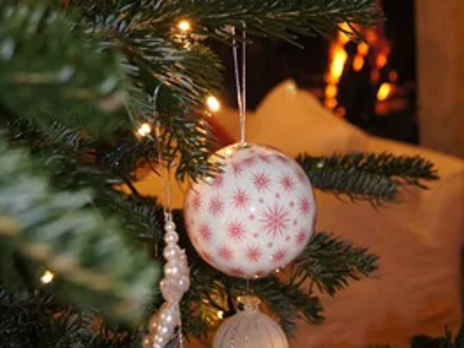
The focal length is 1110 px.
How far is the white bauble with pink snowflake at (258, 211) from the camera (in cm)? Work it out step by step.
Endpoints: (248, 142), (248, 279)
Physical size ≈ 8.9 cm
Apparent size = 279 - 142 = 137 px
Depth = focal length × physical size / apparent size = 1110 × 8.9 / 137 = 72.1 cm
